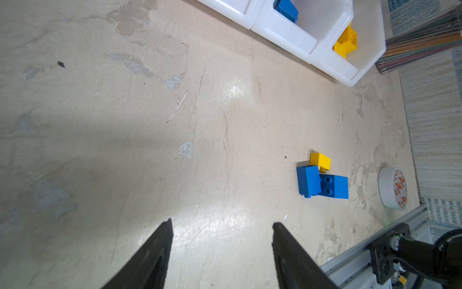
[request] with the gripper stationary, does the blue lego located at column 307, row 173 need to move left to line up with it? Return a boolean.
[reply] True
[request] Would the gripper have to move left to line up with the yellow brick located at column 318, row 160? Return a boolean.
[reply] False
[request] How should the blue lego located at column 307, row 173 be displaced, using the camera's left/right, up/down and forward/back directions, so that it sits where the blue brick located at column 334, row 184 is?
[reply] Right: 4.1 centimeters / down: 1.6 centimeters / forward: 0.0 centimeters
